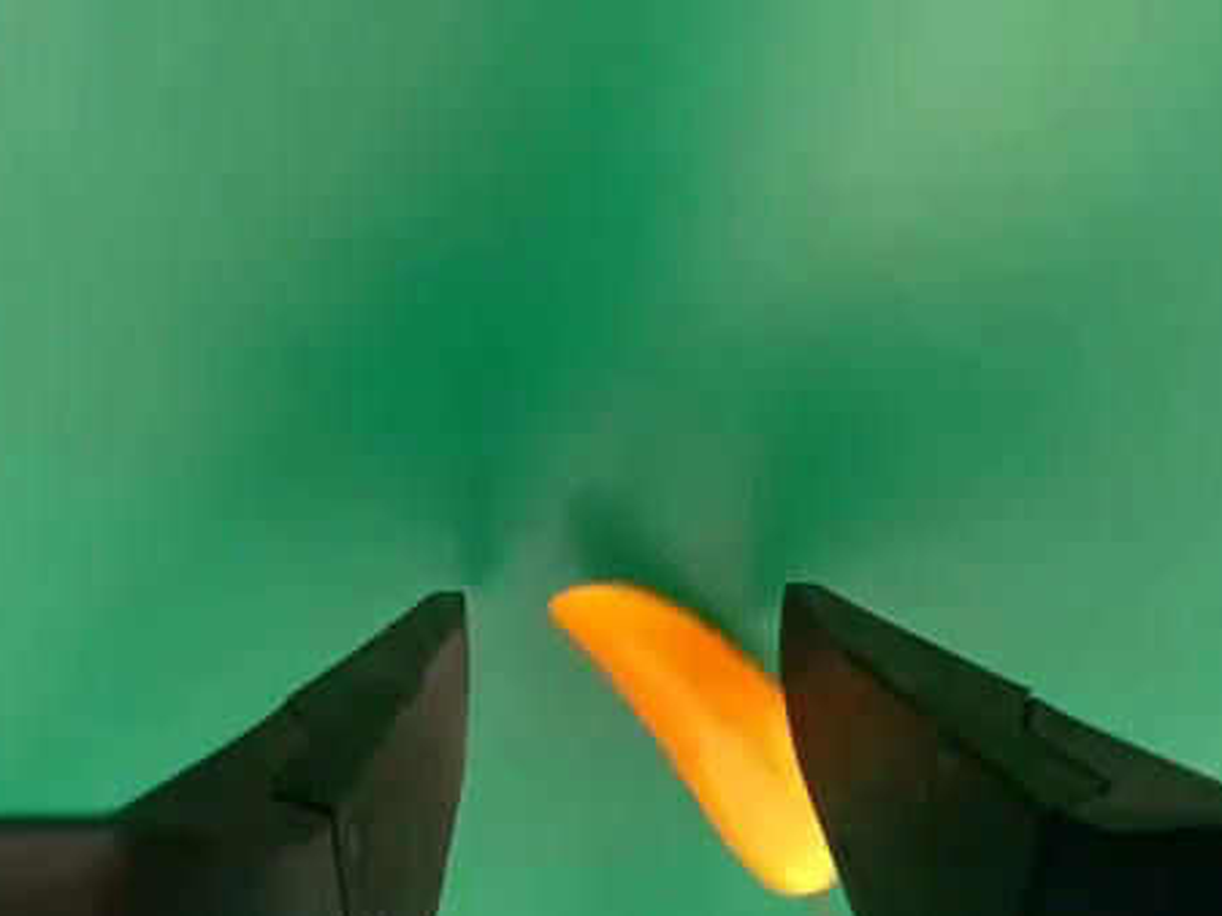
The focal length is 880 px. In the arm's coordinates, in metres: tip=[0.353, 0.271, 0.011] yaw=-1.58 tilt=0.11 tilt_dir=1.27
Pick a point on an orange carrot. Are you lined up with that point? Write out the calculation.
Orange carrot: pixel (703, 733)
Spot straight below the gripper: (607, 626)
Error right in the image: about 0.012 m
Error up in the image: about -0.012 m
Image right, in the arm's axes = (cos(yaw), sin(yaw)) = (cos(-1.58), sin(-1.58)) = (-0.009, -1.000)
Image up, in the arm's axes = (-sin(yaw), cos(yaw)) = (1.000, -0.009)
Move = error right * image right + error up * image up = 0.012 * (-0.009, -1.000) + (-0.012) * (1.000, -0.009) = (-0.012, -0.012) m
New position = tip + move = (0.353, 0.271) + (-0.012, -0.012) = (0.341, 0.259) m
Length of the move = sqrt((-0.012)^2 + (-0.012)^2) = 0.017 m
Lined up (within 0.02 m)? 0.017 < 0.02, so yes
